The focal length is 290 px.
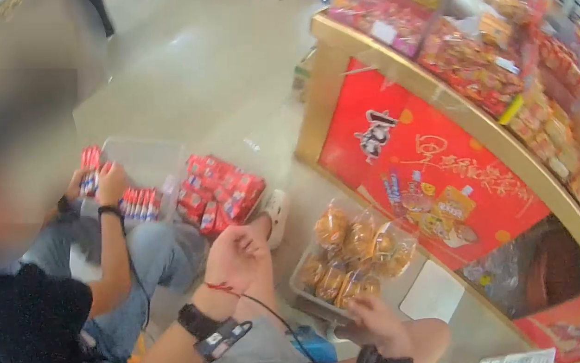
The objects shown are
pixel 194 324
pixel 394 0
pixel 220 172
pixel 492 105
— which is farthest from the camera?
pixel 220 172

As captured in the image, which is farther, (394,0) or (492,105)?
(394,0)

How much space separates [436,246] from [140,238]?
1141mm

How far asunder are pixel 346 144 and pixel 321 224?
0.45m

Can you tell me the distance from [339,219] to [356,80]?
44.5 cm

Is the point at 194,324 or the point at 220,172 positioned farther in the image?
the point at 220,172

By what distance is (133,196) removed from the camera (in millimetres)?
831

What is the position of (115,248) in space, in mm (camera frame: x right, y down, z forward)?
(-377, 162, 533)

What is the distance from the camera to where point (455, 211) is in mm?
924

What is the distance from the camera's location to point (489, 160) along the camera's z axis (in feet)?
2.31

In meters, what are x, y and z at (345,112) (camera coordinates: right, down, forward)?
(0.203, -0.244, 0.996)

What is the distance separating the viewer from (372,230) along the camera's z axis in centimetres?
77.1

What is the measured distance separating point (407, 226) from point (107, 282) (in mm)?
1101

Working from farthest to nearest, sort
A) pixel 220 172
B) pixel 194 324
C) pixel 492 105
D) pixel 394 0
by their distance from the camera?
pixel 220 172 > pixel 394 0 > pixel 492 105 > pixel 194 324

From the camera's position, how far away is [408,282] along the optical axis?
1.13 m

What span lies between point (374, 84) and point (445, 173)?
1.232 ft

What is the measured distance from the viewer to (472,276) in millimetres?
1087

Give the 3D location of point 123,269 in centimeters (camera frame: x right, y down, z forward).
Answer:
(-35.6, 20.7, 53.1)

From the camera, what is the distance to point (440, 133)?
2.507ft

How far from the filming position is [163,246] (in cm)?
60.3

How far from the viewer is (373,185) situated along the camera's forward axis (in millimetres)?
1137

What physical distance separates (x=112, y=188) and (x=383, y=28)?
843 millimetres
